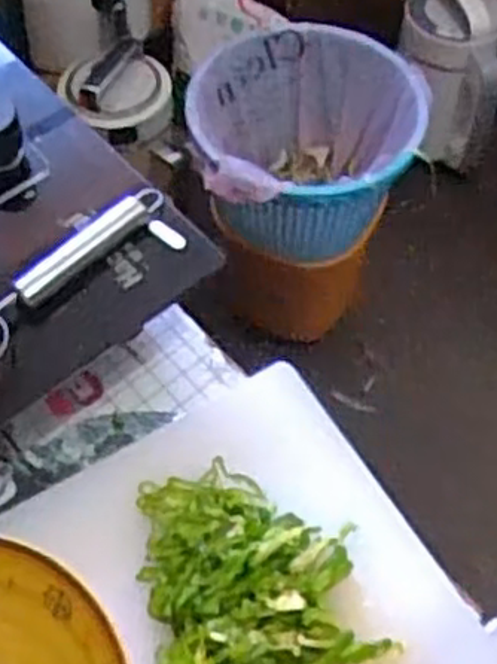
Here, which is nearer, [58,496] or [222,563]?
[222,563]

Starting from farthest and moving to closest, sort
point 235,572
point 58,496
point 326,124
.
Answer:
point 326,124, point 58,496, point 235,572

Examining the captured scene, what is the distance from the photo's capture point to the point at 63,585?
19.39 inches

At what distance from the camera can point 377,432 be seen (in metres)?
1.495

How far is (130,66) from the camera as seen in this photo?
1.382 meters

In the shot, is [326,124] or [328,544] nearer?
[328,544]

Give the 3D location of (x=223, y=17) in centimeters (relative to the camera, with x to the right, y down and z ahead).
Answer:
(-4.1, -53.7, 157.8)

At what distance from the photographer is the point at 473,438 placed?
4.950 feet

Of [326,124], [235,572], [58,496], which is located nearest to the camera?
[235,572]

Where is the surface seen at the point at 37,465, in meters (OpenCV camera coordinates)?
(-0.135, 0.084, 0.615)

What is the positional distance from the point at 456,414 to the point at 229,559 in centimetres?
102.1

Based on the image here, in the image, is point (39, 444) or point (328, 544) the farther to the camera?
point (39, 444)

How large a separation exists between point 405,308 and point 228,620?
3.561 ft

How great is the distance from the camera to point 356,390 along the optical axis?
1.492 meters

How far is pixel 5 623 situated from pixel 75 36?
1.284 meters

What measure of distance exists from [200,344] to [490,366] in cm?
97.7

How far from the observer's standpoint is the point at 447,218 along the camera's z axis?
160.4 centimetres

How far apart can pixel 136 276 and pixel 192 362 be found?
3.36 inches

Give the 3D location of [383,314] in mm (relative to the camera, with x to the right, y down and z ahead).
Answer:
(220, -30, 1564)

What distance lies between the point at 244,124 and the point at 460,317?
50.7 centimetres

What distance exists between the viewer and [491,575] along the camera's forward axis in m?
1.532

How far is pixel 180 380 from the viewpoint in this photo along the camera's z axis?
2.117ft

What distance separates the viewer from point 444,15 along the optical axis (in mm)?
1475
